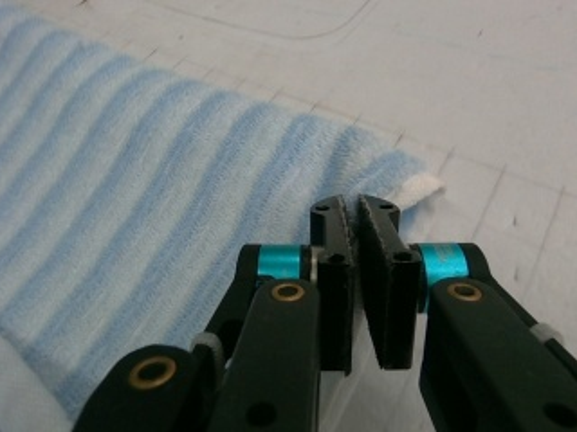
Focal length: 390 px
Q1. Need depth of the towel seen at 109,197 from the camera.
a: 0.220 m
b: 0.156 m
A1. b: 0.156 m

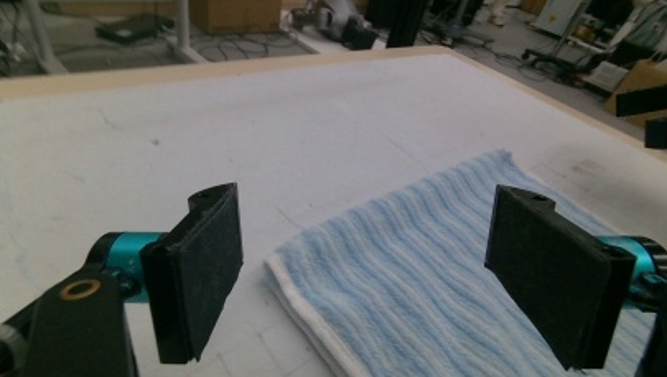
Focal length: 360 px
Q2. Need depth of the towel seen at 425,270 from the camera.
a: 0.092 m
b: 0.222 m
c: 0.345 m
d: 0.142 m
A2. b: 0.222 m

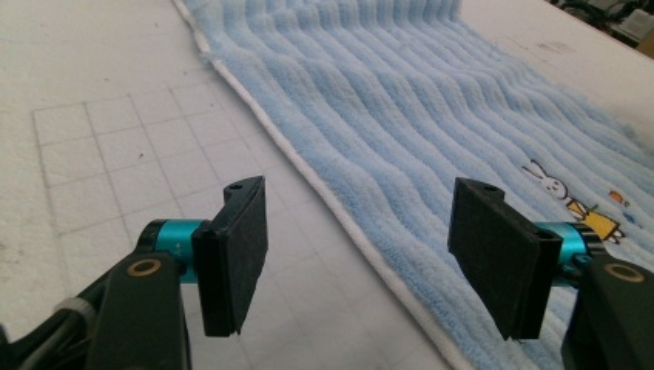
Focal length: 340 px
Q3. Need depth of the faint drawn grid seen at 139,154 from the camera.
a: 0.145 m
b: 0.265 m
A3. a: 0.145 m

